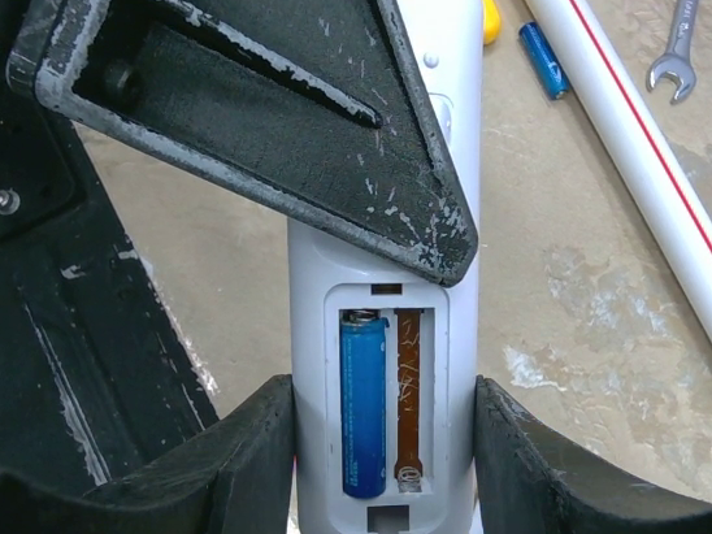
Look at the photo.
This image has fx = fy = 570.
approx. length of the slim blue battery at pixel (363,326) = 4.3 centimeters
the slim blue battery at pixel (363,326) → the silver open-ended spanner at pixel (673,63) length = 26.8 centimeters
sensor-to-silver open-ended spanner distance = 29.9 centimeters
